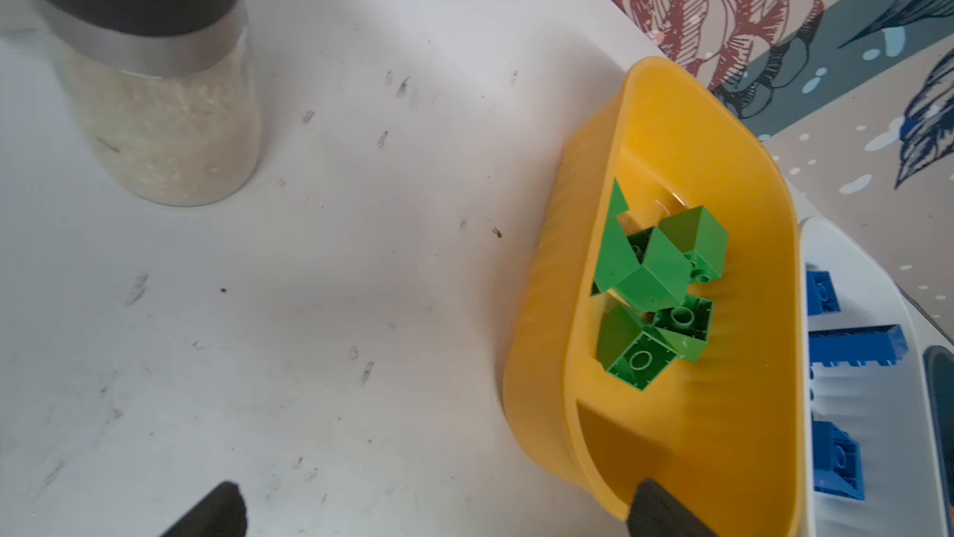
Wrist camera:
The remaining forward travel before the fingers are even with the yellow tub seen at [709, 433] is 11.6 cm.
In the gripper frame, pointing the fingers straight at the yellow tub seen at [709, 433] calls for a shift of 17.4 cm to the right and 10.8 cm down.
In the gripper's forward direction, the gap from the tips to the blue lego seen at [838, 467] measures 11.6 cm.
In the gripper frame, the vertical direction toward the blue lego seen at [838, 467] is down.
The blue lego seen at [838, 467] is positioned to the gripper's right.
